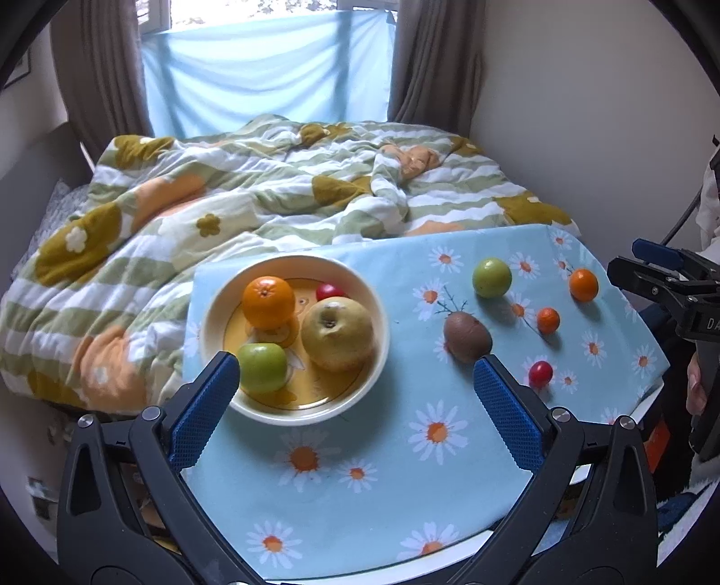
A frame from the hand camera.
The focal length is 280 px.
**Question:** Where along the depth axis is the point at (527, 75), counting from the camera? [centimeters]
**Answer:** 78.6cm

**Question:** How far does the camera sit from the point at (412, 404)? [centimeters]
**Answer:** 26.1cm

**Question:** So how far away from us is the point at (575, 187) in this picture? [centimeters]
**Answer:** 76.5cm

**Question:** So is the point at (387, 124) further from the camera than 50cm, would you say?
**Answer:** yes

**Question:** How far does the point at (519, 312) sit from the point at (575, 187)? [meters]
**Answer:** 0.817m

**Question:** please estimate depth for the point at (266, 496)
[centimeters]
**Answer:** 18.7cm

